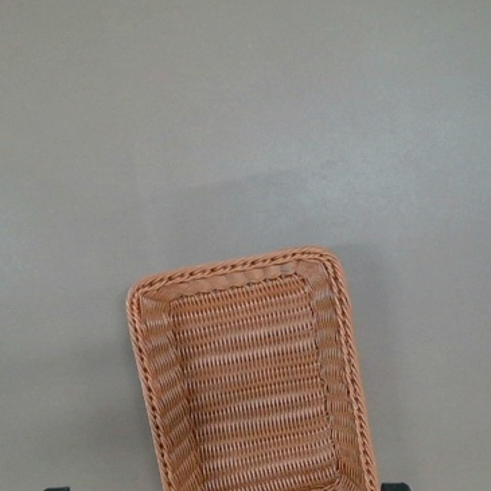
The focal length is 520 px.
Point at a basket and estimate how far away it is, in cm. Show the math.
Location: (242, 342)
Edge pixels: (151, 423), (361, 384)
Apparent size = √((361 - 151)² + (423 - 384)²) = 214 px
Physical size ≈ 23.9 cm
Depth = focal length × physical size / apparent size = 520 × 23.9 / 214 = 58.1 cm
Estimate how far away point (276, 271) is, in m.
0.597
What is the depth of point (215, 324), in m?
0.628
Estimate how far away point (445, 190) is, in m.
0.607
